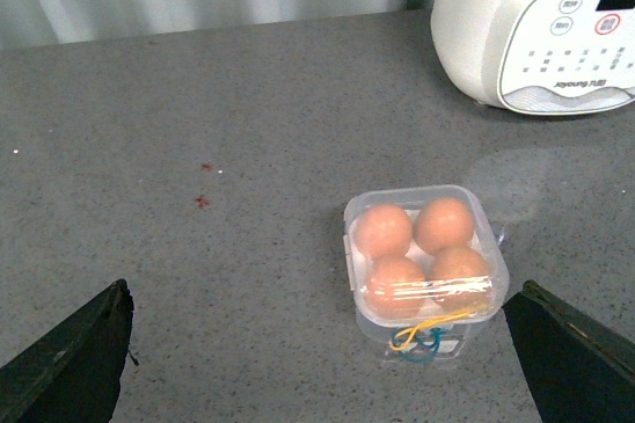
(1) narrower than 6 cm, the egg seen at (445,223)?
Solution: yes
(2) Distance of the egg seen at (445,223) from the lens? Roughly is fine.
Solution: around 33 cm
